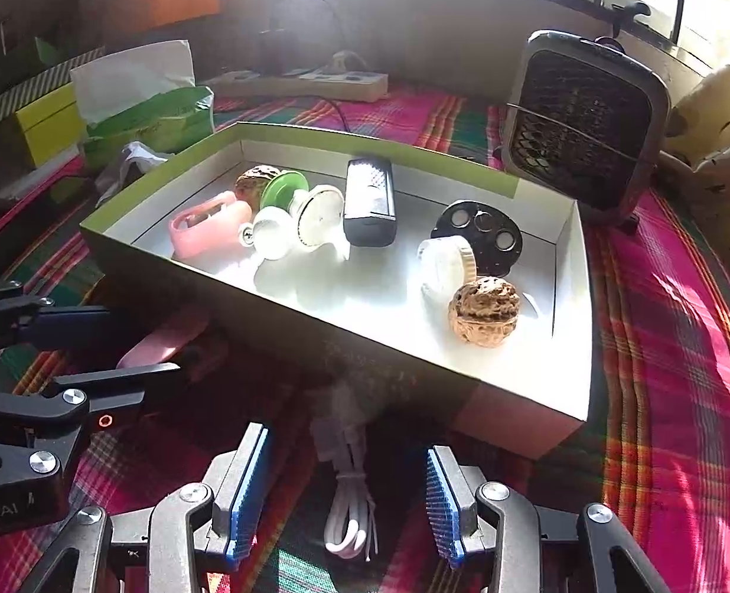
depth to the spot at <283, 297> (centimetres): 16.4
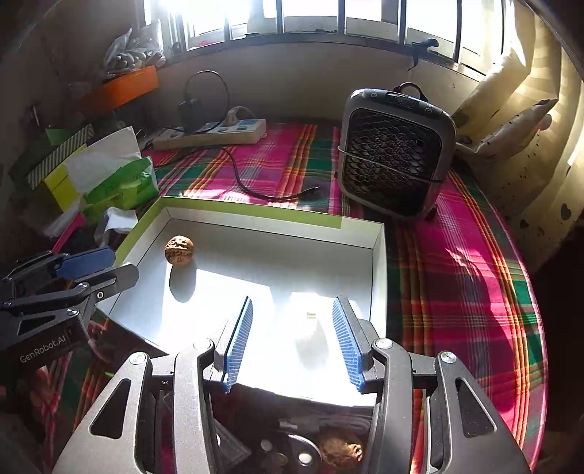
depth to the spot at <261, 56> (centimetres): 38.4
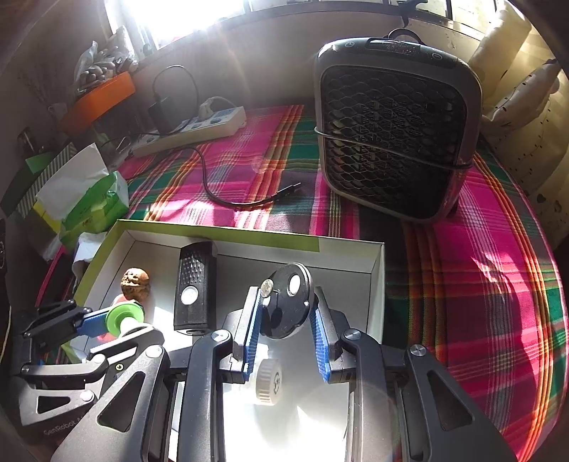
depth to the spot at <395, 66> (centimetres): 7.8
